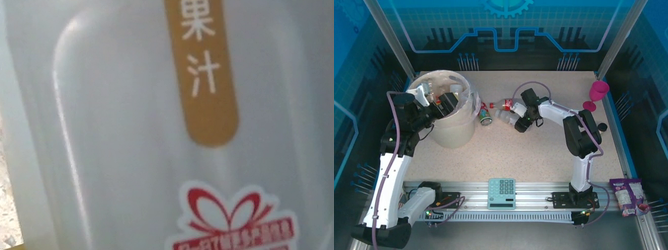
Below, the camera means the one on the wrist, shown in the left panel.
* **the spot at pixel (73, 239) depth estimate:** 6.3 cm
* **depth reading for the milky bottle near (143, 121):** 5.9 cm
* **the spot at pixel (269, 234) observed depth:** 6.0 cm
